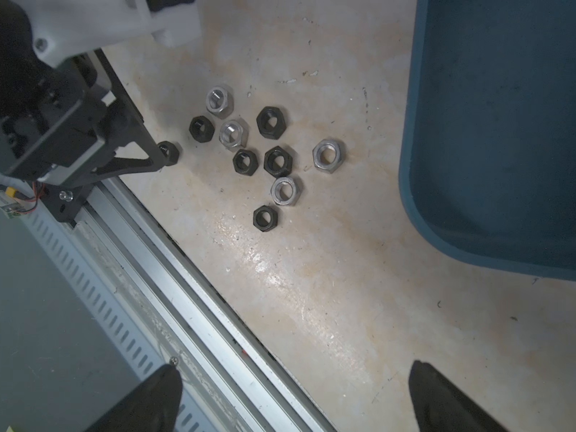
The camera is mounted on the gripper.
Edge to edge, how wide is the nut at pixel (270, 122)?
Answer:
2.6 centimetres
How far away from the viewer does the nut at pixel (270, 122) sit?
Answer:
22.9 centimetres
